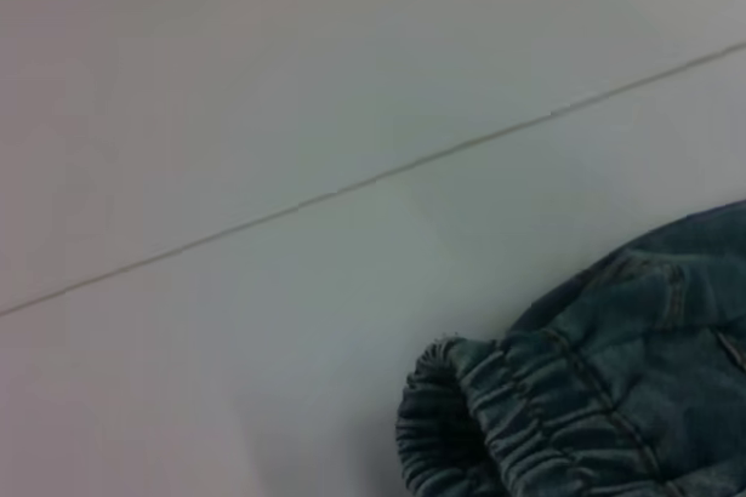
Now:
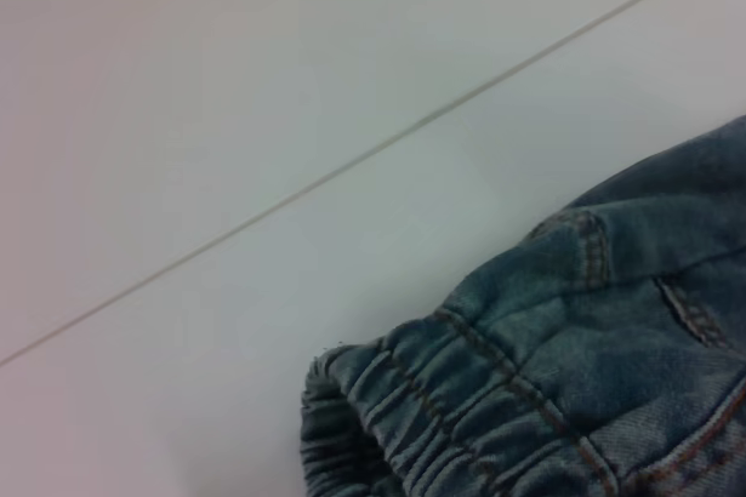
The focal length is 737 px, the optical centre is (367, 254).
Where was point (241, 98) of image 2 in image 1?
[301, 91]
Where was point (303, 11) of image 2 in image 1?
[365, 24]
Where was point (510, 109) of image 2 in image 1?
[547, 142]
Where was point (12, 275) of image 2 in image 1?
[69, 213]
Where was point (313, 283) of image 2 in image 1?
[357, 263]
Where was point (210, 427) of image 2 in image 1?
[252, 374]
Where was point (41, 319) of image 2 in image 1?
[96, 257]
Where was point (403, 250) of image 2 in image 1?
[441, 248]
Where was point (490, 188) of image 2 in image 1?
[524, 207]
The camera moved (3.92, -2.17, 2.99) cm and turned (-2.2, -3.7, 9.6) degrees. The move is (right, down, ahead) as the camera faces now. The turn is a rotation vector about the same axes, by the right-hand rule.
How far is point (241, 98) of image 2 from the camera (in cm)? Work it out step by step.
In image 1: (301, 91)
Lens distortion: small
Corrected for the turn = (301, 91) rotated by (2.2, 3.7, -9.6) degrees = (319, 71)
Shift in x = 319 - 241 = 78 px
Pixels from centre = 319 - 367 = -48 px
Depth = (focal length × move right - pixels from centre × move ahead) / shift = (737 × 3.92 - (-48) × 2.99) / 78 = (2889.04 - (-143.52)) / 78 = 3032.56 / 78 = 38.9 cm
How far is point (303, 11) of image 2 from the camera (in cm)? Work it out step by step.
In image 1: (365, 24)
Lens distortion: small
Corrected for the turn = (365, 24) rotated by (2.2, 3.7, -9.6) degrees = (371, -8)
Shift in x = 371 - 303 = 68 px
Pixels from centre = 371 - 367 = 4 px
Depth = (focal length × move right - pixels from centre × move ahead) / shift = (737 × 3.92 - 4 × 2.99) / 68 = (2889.04 - 11.96) / 68 = 2877.08 / 68 = 42.3 cm
